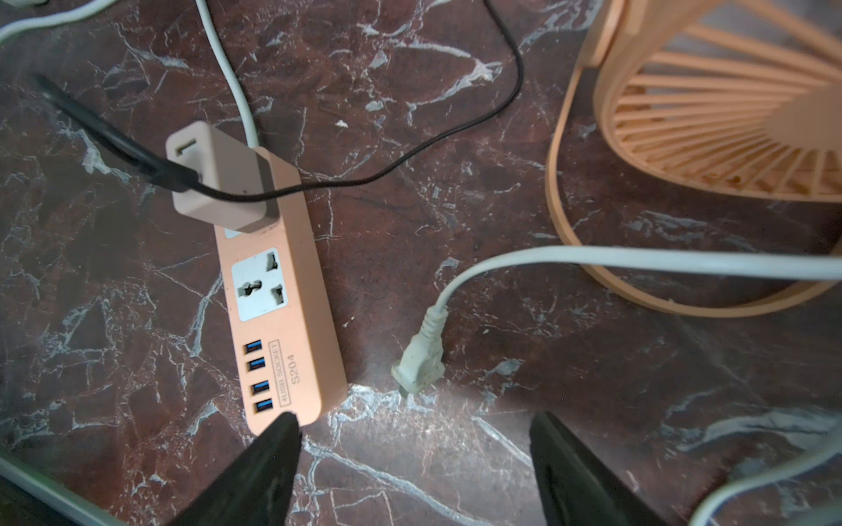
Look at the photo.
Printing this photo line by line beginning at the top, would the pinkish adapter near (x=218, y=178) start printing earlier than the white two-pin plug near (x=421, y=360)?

yes

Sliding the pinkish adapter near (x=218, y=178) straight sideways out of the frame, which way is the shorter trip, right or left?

left

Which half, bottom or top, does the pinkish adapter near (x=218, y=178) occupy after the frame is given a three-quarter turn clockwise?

bottom

